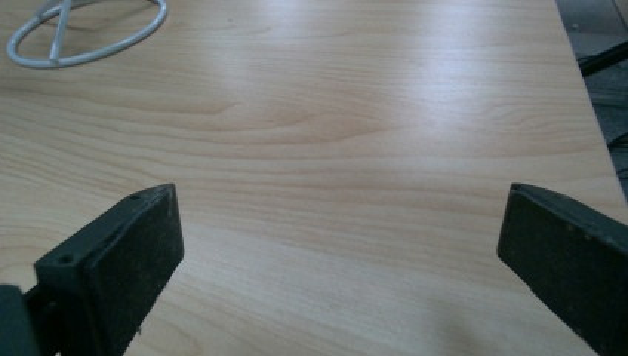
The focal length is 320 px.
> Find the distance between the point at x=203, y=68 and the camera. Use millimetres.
232 millimetres
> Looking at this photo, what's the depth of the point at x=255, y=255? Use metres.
0.136 metres
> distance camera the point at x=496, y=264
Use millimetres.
125 millimetres
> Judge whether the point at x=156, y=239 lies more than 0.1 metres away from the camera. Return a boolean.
False
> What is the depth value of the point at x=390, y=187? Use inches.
6.0 inches
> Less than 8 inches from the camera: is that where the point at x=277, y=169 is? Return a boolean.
True
